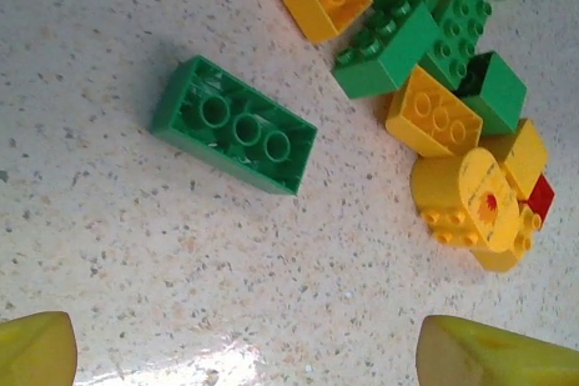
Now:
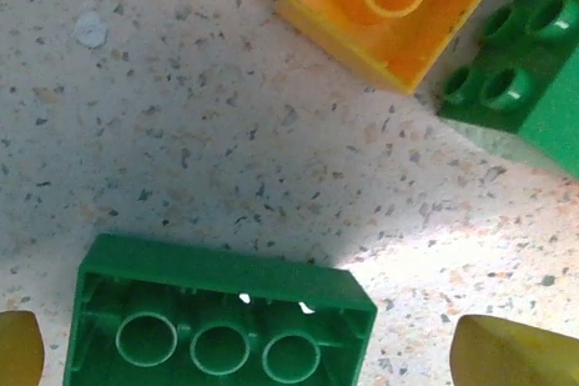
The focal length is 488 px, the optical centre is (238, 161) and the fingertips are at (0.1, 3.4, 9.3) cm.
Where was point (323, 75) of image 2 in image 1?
[288, 33]
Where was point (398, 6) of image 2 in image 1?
[336, 0]
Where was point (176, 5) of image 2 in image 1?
out of view
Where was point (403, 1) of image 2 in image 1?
out of view
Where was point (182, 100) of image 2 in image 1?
[226, 18]
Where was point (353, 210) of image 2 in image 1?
[292, 106]
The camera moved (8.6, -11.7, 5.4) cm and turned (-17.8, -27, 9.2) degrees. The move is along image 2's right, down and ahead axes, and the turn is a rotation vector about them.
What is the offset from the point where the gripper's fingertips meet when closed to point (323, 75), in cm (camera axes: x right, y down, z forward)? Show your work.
In image 1: (288, 33)
Lens distortion: small
With the camera's turn undone = (288, 33) rotated by (17.8, 27, -9.2) degrees = (540, -230)
Parallax in y = -230 - 75 = -305 px
Pixels from centre = -230 - 161 = -391 px
Depth = (focal length * move down - pixels from centre * move ahead) / parallax = (488 * (-11.7) - (-391) * 5.4) / (-305) = (-5709.6 - (-2111.4)) / (-305) = -3598.2 / (-305) = 11.8 cm
Right of the camera = (x - centre x) * depth / focal length = (323 - 238) * 11.8 / 488 = 2.1 cm
Down from the camera = (y - centre y) * depth / focal length = (75 - 161) * 11.8 / 488 = -2.1 cm
Offset = (right, down, depth) - fingertips = (2.1, -2.1, 11.8) - (0.1, 3.4, 9.3) = (2.0, -5.5, 2.5) cm
Is that point where the fingertips would close? no
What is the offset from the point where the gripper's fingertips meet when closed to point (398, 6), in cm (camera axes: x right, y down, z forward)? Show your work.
In image 1: (336, 0)
Lens distortion: small
With the camera's turn undone = (336, 0) rotated by (17.8, 27, -9.2) degrees = (621, -320)
Parallax in y = -320 - 6 = -326 px
Pixels from centre = -320 - 161 = -481 px
Depth = (focal length * move down - pixels from centre * move ahead) / parallax = (488 * (-11.7) - (-481) * 5.4) / (-326) = (-5709.6 - (-2597.4)) / (-326) = -3112.2 / (-326) = 9.5 cm
Right of the camera = (x - centre x) * depth / focal length = (398 - 238) * 9.5 / 488 = 3.1 cm
Down from the camera = (y - centre y) * depth / focal length = (6 - 161) * 9.5 / 488 = -3.0 cm
Offset = (right, down, depth) - fingertips = (3.1, -3.0, 9.5) - (0.1, 3.4, 9.3) = (3.0, -6.4, 0.2) cm
Is that point where the fingertips would close? no
